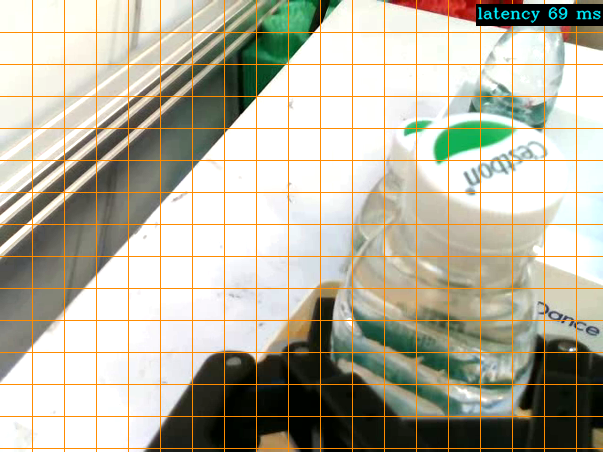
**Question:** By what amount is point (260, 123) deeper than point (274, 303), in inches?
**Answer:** 6.5 in.

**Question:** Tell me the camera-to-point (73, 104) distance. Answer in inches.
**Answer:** 24.7 in.

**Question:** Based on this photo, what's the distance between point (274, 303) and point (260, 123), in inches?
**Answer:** 9.2 in.

